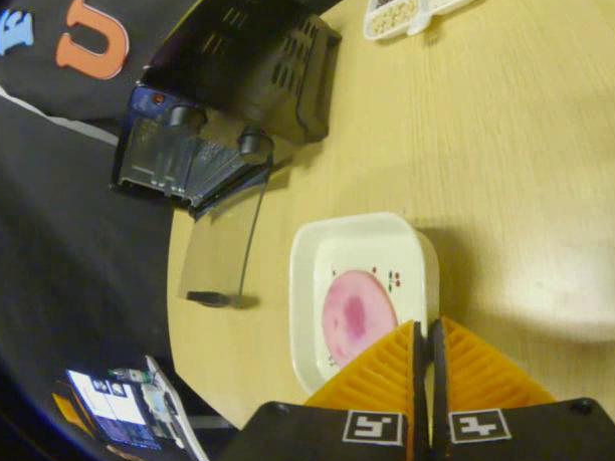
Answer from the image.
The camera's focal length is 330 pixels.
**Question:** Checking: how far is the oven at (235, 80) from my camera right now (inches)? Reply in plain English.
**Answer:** From the lens, the oven at (235, 80) is about 10.4 in away.

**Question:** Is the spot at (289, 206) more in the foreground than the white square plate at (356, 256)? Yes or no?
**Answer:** no

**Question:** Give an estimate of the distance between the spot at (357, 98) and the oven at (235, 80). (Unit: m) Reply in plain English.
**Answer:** In the real scene, the spot at (357, 98) and the oven at (235, 80) are separated by 0.126 m, point to point.

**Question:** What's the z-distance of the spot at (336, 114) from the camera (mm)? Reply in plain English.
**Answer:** The spot at (336, 114) has a depth from the camera of 323 mm.

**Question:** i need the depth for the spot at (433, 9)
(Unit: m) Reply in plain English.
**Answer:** From the lens, the spot at (433, 9) is about 0.215 m away.

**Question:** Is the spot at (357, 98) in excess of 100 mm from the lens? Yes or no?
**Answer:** yes

